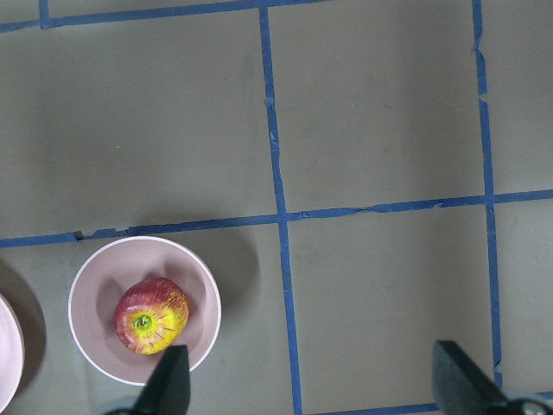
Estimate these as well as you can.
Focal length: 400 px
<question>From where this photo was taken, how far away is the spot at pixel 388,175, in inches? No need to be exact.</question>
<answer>roughly 18 inches</answer>
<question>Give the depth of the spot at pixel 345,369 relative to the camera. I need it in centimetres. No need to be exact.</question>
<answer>roughly 47 centimetres</answer>
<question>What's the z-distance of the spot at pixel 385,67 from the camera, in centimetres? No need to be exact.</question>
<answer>roughly 44 centimetres</answer>
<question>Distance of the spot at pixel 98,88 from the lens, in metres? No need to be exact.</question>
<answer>roughly 0.44 metres</answer>
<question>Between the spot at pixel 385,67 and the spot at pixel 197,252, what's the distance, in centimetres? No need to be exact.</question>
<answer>roughly 30 centimetres</answer>
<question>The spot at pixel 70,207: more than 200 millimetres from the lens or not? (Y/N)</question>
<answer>Y</answer>
